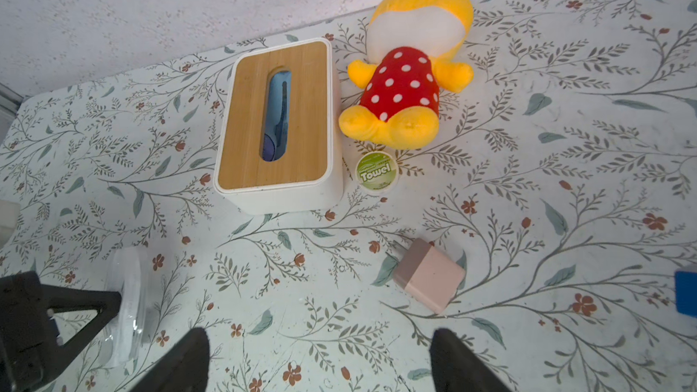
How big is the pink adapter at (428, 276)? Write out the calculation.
Real span ≈ 4.4 cm
Edges: (413, 297), (445, 253)
Apparent span = √((445 - 413)² + (297 - 253)²) = 54 px
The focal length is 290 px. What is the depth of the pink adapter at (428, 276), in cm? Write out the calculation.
Distance = focal length · real span / apparent span = 290 · 4.4 / 54 = 23.6 cm
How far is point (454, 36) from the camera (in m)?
0.283
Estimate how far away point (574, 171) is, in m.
0.269
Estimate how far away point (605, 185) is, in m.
0.258
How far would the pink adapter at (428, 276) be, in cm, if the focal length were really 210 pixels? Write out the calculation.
Distance = focal length · real span / apparent span = 210 · 4.4 / 54 = 17.1 cm
